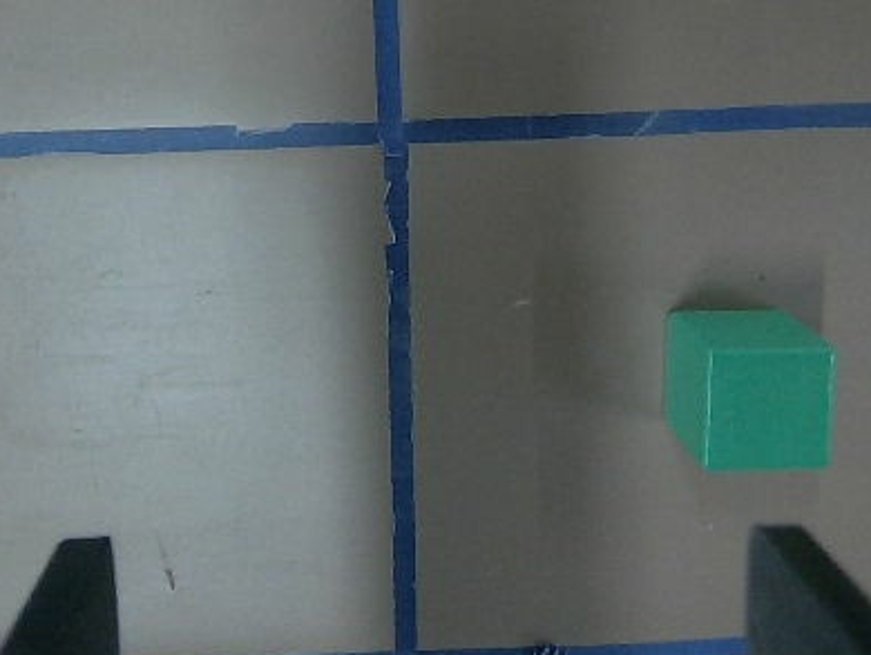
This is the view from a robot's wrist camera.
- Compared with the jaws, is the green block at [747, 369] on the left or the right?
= right
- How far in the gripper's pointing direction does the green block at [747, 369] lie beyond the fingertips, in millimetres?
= 227
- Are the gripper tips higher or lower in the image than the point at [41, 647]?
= higher
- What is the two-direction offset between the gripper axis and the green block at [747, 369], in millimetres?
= right by 140, down by 38
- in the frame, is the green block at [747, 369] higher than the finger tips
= yes
